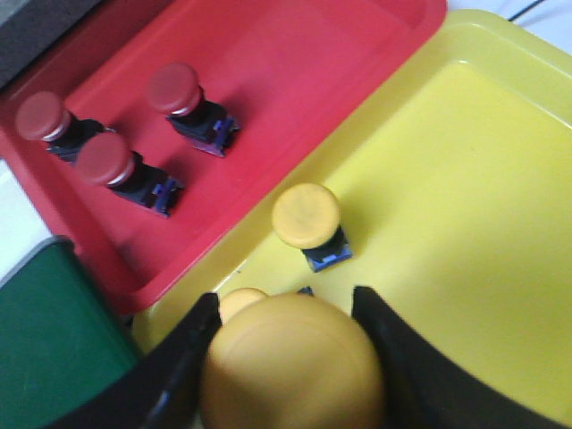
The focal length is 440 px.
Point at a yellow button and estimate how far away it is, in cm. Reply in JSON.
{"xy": [307, 210], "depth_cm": 24.1}
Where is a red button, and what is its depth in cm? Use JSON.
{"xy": [173, 89], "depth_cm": 28.9}
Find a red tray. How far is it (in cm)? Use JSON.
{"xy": [290, 66], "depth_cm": 36.2}
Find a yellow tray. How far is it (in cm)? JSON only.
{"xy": [448, 170], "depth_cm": 30.2}
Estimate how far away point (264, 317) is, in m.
0.088
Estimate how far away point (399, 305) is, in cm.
28.1
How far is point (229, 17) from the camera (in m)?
0.397
